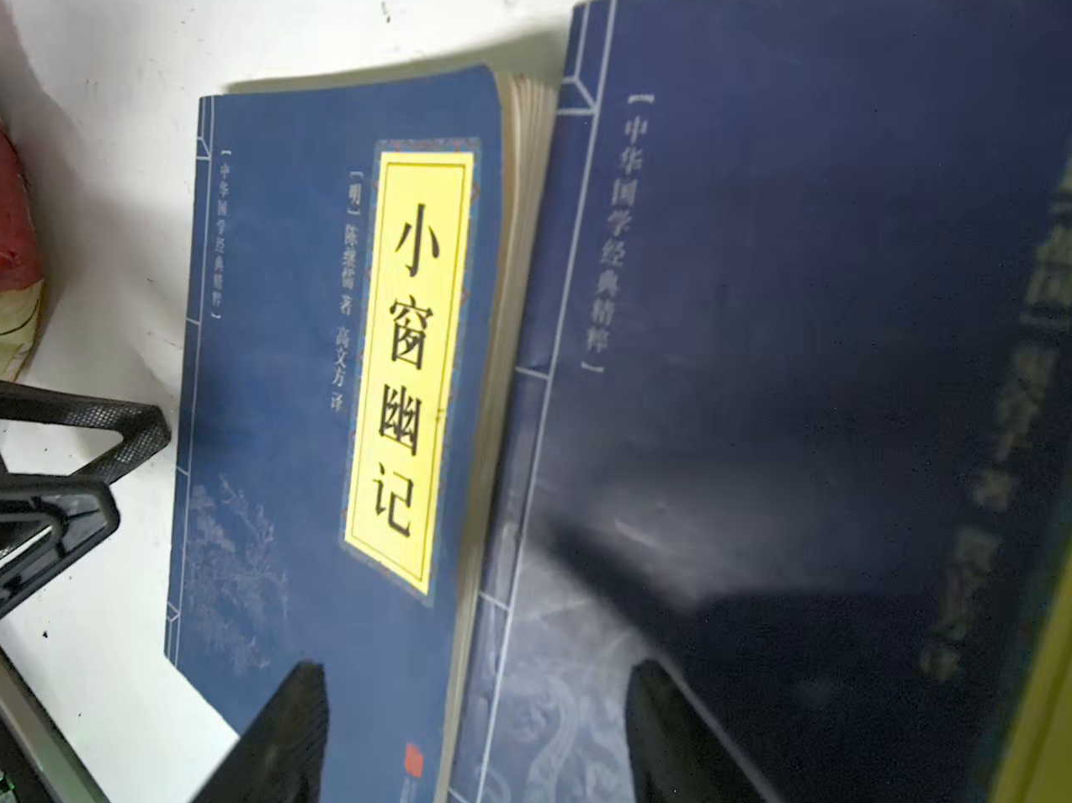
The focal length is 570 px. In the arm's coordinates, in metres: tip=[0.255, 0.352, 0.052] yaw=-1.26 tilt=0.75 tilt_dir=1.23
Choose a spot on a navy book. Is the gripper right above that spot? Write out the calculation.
Navy book: at (893, 169)
Going straight down, the gripper lands at: (558, 617)
Gap right in the image ≈ 0.055 m
Gap up in the image ≈ 0.077 m
Image right, in the arm's axes = (cos(yaw), sin(yaw)) = (cos(-1.26), sin(-1.26)) = (0.306, -0.952)
Image up, in the arm's axes = (-sin(yaw), cos(yaw)) = (0.952, 0.306)
Move = gap right × image right + gap up × image up = 0.055 × (0.306, -0.952) + 0.077 × (0.952, 0.306) = (0.090, -0.029) m
Goal = tip + move = (0.255, 0.352) + (0.090, -0.029) = (0.345, 0.323) m
Distance to move = √(0.090² + (-0.029)²) = 0.095 m
Lined up (within 0.02 m)? 0.095 ≥ 0.02, so no
